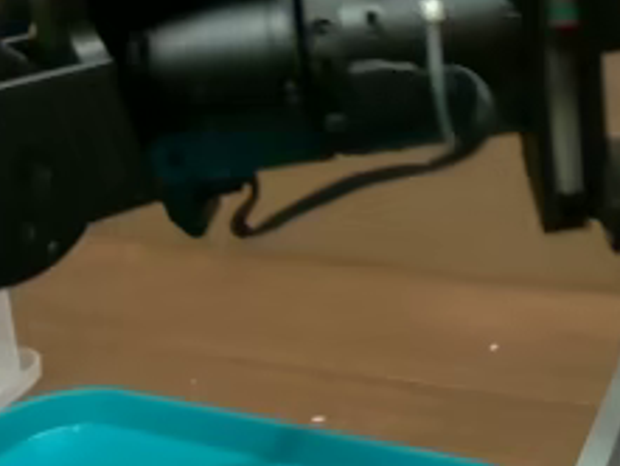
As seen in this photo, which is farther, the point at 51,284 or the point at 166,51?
the point at 51,284

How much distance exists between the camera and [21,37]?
0.775 ft

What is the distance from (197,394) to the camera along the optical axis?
0.541 m

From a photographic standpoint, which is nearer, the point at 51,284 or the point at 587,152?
the point at 587,152

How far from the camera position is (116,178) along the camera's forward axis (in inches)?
9.14

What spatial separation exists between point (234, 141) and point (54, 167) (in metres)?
0.046

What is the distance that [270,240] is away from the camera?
0.754m

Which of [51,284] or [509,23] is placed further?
[51,284]

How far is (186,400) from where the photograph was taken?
1.769 ft

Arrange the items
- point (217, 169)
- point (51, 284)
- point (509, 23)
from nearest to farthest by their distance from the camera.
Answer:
point (509, 23)
point (217, 169)
point (51, 284)

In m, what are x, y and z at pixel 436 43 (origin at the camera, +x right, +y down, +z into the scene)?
(0.032, -0.047, 0.229)

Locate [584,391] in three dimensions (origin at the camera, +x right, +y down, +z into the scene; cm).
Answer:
(15.4, 8.9, 49.0)

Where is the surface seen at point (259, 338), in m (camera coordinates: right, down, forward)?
(-0.030, 0.069, 0.608)

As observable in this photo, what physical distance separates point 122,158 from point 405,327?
389 millimetres

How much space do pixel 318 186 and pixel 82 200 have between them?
0.480 metres

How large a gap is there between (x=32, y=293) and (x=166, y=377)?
202 mm

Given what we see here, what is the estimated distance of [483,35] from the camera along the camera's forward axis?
228 mm

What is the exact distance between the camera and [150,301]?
68.6cm

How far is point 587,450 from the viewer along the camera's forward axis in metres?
0.262

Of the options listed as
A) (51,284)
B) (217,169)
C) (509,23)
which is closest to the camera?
(509,23)

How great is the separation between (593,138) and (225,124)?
0.096 metres

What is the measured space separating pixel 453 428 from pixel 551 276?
0.200 meters

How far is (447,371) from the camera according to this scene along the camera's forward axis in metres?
0.531
